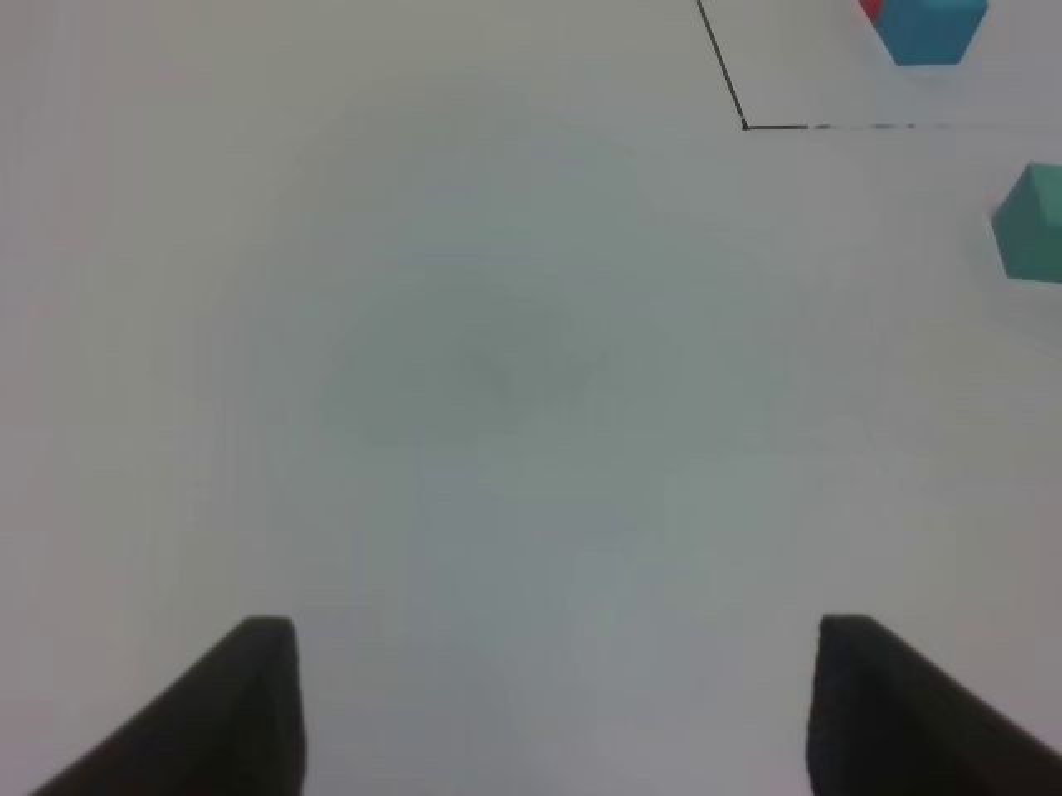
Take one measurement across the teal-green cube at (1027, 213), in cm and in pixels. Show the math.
Physical span ~ 5.3 cm
Edge pixels: (1027, 168), (1027, 279)
Span in the image = 279 - 168 = 111 px
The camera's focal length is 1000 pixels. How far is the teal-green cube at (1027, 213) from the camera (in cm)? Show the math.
Depth = focal length * physical span / span in the image = 1000 * 5.3 / 111 = 47.7 cm
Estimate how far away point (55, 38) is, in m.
0.527
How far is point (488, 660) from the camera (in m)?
0.358
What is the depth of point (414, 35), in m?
0.558
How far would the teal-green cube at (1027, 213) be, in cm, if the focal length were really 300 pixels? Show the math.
Depth = focal length * physical span / span in the image = 300 * 5.3 / 111 = 14.3 cm
